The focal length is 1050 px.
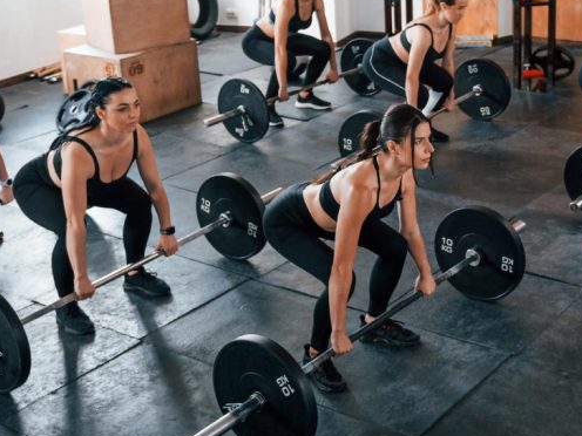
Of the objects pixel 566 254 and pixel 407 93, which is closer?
pixel 566 254

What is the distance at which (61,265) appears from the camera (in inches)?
152

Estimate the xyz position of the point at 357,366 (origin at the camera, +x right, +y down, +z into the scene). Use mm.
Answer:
(233, 515, 3683)

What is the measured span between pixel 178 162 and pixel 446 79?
1.57m

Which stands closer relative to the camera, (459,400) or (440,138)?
(459,400)

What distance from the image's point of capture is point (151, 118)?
678 cm

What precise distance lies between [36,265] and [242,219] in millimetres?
1008

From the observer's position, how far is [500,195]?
5166mm

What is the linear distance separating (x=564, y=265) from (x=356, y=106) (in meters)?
2.74

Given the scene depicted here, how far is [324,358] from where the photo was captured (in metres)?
3.22

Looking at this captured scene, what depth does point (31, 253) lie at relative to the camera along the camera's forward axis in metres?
4.89

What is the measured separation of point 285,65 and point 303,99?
739mm

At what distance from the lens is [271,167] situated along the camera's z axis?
5.79 meters

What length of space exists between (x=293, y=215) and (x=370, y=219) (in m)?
0.25

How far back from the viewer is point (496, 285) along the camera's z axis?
3942mm

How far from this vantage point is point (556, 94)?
6.77m

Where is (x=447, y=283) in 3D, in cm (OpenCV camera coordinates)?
(63, 26, 419)

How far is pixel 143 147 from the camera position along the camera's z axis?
12.4 ft

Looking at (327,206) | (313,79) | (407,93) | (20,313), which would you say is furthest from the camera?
(313,79)

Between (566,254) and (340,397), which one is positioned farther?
(566,254)

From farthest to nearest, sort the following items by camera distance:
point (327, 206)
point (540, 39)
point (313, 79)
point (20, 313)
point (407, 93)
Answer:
point (540, 39) > point (313, 79) > point (407, 93) > point (20, 313) > point (327, 206)

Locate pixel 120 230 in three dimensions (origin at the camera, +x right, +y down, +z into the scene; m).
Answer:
(-0.80, 0.05, 5.04)

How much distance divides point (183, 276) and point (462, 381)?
1.43 m
